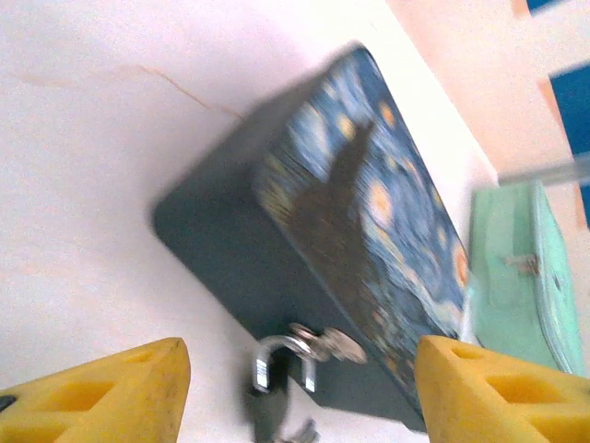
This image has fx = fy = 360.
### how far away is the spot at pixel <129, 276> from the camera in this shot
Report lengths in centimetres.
Maybe 15 centimetres.

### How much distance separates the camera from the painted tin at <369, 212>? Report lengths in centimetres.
It's 16 centimetres away.

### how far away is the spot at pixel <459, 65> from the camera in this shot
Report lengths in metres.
About 0.54 metres.

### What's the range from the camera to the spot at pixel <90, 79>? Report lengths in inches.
The camera is 6 inches from the spot at pixel <90, 79>.

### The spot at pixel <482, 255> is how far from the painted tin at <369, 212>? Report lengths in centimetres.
About 39 centimetres apart.

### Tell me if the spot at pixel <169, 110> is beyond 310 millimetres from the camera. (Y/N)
N

